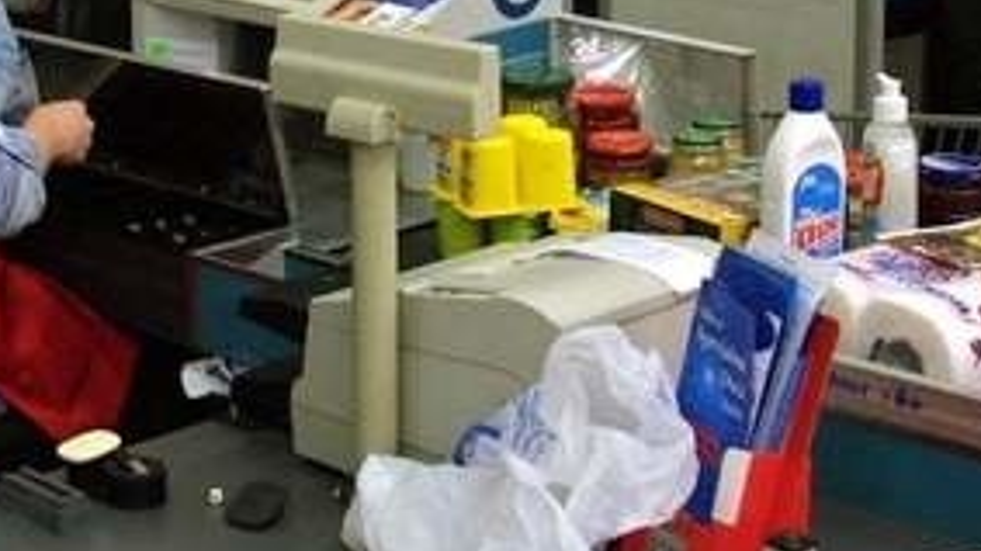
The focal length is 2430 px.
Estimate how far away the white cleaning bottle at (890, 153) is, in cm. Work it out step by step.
Edge pixels: (881, 71), (899, 231)
Physical size ≈ 16.1 cm
Size in the image = √((899 − 881)² + (231 − 71)²) = 161 px
Distance from the camera = focal length × physical size ÷ size in the image = 2430 × 16.1 ÷ 161 = 243.0 cm
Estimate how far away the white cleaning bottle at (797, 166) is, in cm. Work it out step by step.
Edge pixels: (808, 75), (802, 255)
Physical size ≈ 15.9 cm
Size in the image = √((808 − 802)² + (255 − 75)²) = 180 px
Distance from the camera = focal length × physical size ÷ size in the image = 2430 × 15.9 ÷ 180 = 214.7 cm
